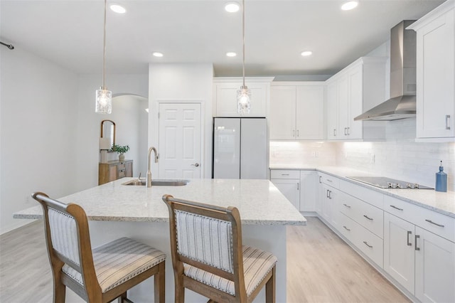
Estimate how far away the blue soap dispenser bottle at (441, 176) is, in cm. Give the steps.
Opposite edges: (441, 160), (440, 191)
Physical span ≈ 28.4 cm
Span in pixels = √((441 − 440)² + (191 − 160)²) = 31 px
Focal length ≈ 230 px
Distance = focal length × physical span ÷ span in pixels = 230 × 28.4 ÷ 31 = 210.7 cm
